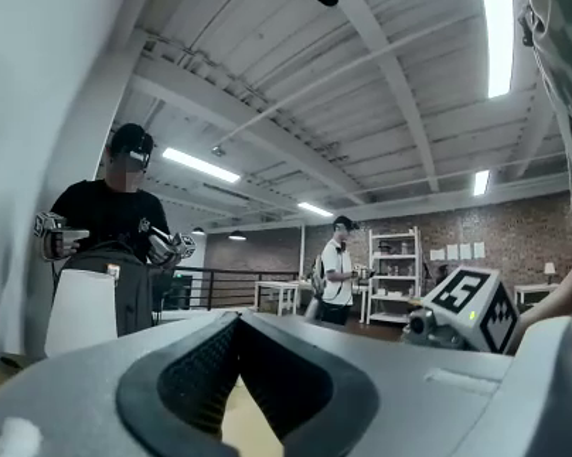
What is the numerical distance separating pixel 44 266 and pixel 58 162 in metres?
0.591

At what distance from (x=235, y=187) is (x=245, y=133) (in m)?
1.997

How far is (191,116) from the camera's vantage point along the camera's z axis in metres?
2.401

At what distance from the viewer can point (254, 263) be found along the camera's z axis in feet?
16.892

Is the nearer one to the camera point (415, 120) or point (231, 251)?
point (415, 120)

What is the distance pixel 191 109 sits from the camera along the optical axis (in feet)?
5.899

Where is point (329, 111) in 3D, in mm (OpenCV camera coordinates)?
(580, -1421, 2459)

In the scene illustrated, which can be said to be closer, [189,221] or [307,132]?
[307,132]

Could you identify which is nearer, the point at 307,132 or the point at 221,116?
the point at 221,116

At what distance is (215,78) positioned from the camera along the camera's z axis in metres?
1.823

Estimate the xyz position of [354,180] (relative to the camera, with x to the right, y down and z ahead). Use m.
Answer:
(1.474, -0.995, 4.530)

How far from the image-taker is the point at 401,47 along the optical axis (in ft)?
4.854

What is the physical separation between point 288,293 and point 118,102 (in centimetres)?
468.5

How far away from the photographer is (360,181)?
4612 mm

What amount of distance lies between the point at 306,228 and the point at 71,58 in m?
5.356

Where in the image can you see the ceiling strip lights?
(493, 24)

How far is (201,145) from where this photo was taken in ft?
10.222

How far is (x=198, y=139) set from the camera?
2.942 metres
